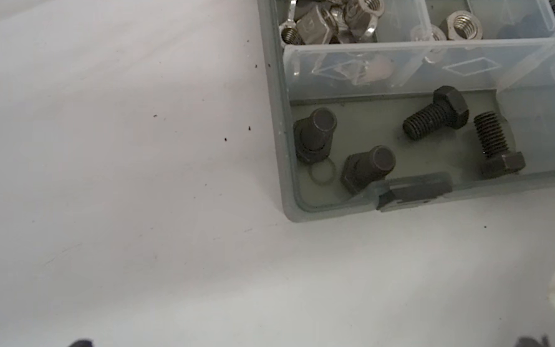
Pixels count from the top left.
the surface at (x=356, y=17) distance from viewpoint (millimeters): 218
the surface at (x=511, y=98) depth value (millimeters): 240
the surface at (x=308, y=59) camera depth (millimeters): 186
